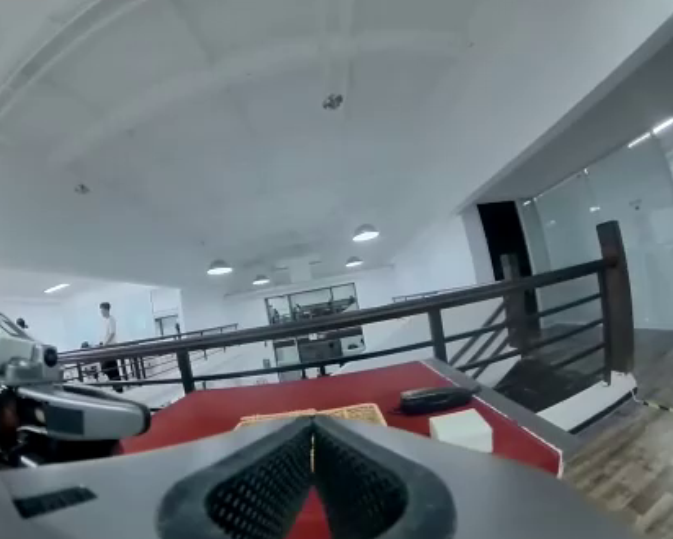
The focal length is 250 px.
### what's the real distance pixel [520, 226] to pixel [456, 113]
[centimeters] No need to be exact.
252 cm.

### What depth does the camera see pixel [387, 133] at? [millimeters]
3897 mm.

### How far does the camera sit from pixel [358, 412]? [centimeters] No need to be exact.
50 cm.

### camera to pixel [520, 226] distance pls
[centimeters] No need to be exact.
412 cm.

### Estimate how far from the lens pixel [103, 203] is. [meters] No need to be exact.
3.15 m.

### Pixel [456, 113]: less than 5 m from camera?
Yes.

